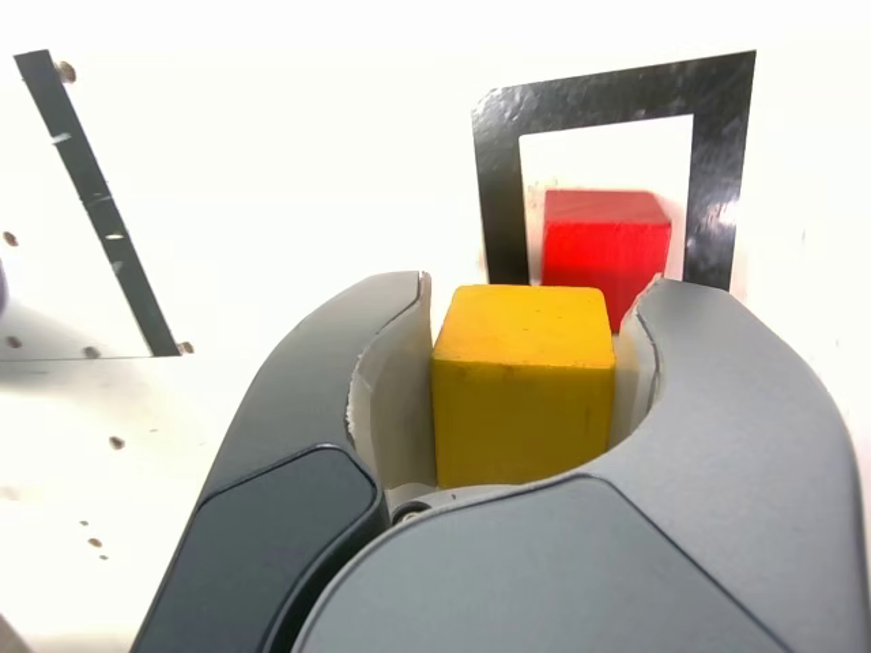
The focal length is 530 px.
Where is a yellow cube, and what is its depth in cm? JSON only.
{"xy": [558, 391], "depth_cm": 11.2}
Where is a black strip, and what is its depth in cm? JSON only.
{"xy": [34, 64], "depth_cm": 22.3}
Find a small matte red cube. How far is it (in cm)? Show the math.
Pixel: (606, 237)
Edge pixels: (542, 257), (664, 264)
Span in pixels = √((664 - 542)² + (264 - 257)²) = 122 px
Real span ≈ 3.9 cm
Depth = focal length · real span / span in pixels = 530 · 3.9 / 122 = 16.9 cm
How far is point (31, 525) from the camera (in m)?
0.395
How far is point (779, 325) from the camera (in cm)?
21.7
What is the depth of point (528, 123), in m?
0.198
